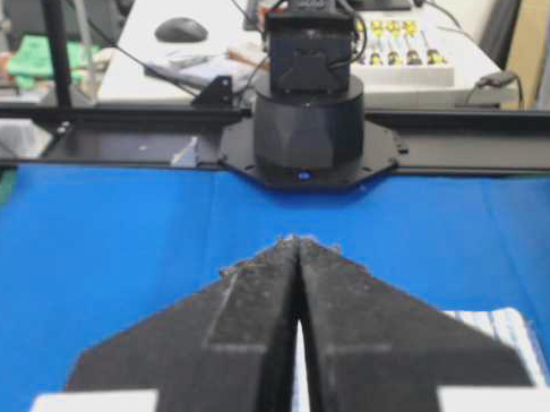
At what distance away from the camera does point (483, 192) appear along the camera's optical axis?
792 mm

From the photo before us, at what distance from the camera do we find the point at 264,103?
79.0 cm

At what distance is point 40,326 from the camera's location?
1.920ft

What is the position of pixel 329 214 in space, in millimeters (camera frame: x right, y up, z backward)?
(56, -9, -743)

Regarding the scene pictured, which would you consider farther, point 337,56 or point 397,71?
point 397,71

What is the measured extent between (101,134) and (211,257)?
12.40 inches

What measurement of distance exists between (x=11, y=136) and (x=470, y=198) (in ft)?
1.80

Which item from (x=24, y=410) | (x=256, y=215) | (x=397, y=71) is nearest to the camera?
(x=24, y=410)

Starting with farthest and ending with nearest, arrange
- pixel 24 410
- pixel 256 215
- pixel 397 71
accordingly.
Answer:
pixel 397 71, pixel 256 215, pixel 24 410

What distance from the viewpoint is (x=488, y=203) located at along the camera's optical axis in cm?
77.2

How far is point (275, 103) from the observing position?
774mm

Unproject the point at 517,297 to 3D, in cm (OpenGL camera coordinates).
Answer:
(20.9, -7.8, -62.5)

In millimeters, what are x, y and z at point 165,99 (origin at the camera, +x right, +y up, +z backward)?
(-151, 148, -1032)

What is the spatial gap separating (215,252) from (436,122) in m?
0.41

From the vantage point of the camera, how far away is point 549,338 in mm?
577

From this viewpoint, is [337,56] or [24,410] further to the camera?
[337,56]

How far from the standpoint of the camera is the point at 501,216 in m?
0.75

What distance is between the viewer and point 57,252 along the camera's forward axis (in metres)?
0.68

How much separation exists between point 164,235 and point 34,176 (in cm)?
19.8

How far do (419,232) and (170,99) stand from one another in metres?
0.46

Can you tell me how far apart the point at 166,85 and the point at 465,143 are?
43.8cm

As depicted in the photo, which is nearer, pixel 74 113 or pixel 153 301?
pixel 153 301

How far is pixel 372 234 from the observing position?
28.00 inches
